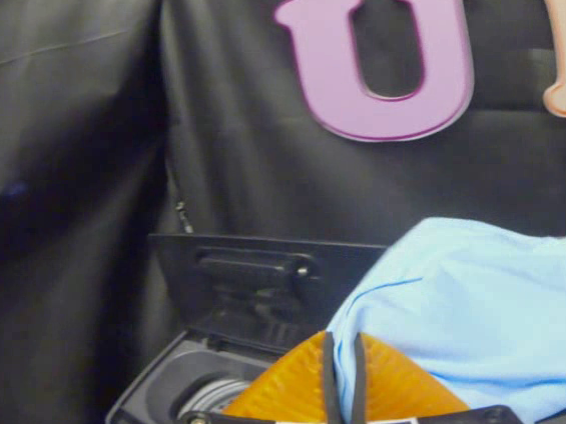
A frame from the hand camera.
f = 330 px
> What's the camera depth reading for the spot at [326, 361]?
I'd say 11.4 cm.
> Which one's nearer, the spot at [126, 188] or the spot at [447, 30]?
The spot at [447, 30] is in front.
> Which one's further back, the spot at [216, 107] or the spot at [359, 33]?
I think the spot at [216, 107].
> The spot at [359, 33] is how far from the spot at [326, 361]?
Somewhere around 48.1 cm.
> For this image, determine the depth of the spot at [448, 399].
About 7.9 cm.
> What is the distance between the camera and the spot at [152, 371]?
I'd say 38.7 cm.
